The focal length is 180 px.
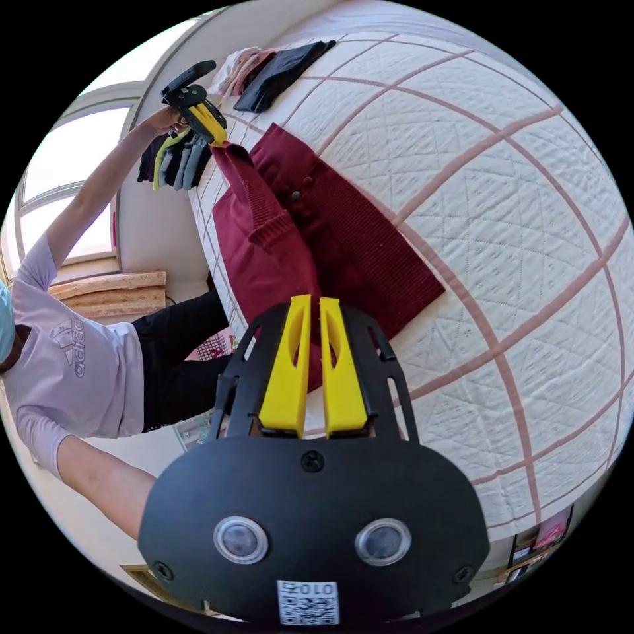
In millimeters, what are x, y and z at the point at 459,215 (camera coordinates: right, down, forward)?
(134, -101, 124)

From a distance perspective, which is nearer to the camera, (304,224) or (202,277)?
(304,224)

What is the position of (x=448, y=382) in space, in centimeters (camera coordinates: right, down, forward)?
(13.4, 6.0, 15.4)

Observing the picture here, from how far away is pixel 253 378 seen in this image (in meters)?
0.07

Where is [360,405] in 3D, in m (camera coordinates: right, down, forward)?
(0.017, 0.031, 0.065)

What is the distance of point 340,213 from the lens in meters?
0.20

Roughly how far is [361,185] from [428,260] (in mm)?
120

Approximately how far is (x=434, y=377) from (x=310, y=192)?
10.75 inches

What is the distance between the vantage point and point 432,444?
0.553 feet

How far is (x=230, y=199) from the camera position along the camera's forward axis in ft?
1.11

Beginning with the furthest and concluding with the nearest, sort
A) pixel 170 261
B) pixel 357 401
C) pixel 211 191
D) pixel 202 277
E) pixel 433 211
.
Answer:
pixel 202 277, pixel 170 261, pixel 211 191, pixel 433 211, pixel 357 401

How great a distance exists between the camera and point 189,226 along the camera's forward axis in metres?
1.11

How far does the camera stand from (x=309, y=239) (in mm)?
222

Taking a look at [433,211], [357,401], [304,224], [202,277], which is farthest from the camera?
[202,277]

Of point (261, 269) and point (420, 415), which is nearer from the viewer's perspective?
point (420, 415)

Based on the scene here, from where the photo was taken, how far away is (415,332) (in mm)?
173

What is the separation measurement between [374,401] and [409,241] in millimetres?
165

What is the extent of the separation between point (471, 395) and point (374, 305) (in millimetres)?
142

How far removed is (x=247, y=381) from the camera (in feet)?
0.23

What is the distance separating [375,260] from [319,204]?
0.11 m

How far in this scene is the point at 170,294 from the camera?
4.745 ft

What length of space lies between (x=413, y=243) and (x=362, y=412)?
0.555ft

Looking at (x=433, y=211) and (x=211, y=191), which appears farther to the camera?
(x=211, y=191)
